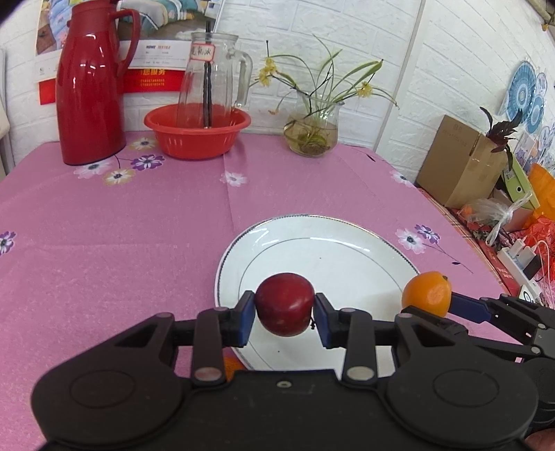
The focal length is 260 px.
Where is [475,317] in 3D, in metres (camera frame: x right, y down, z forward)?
(0.152, 0.064, 0.157)

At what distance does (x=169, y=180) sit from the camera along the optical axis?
33.2 cm

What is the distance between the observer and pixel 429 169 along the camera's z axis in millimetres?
689

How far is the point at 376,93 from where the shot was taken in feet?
1.73

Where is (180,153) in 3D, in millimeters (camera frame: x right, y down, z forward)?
(-163, -132, 366)

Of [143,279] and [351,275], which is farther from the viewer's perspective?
[351,275]

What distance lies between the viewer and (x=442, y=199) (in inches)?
25.74

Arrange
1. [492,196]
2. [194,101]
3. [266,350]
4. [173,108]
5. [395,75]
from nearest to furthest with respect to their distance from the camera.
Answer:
[266,350] < [194,101] < [173,108] < [395,75] < [492,196]

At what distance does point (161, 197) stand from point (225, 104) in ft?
0.66

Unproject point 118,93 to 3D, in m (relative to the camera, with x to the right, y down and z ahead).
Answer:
(-0.286, -0.247, 0.321)

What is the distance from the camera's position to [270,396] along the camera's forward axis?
0.05m

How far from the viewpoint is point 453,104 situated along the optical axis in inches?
22.86

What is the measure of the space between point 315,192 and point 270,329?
277mm

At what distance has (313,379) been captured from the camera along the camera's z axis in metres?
0.06

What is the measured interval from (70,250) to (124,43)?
0.38 m

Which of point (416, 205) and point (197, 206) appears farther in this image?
point (416, 205)

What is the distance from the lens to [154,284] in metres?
0.21

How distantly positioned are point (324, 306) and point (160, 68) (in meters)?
0.49

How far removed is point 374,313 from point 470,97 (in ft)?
2.64

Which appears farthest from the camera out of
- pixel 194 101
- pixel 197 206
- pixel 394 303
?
pixel 194 101

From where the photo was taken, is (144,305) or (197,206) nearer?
(144,305)

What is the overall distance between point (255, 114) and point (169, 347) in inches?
20.44

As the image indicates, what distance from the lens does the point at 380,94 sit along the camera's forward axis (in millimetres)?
531
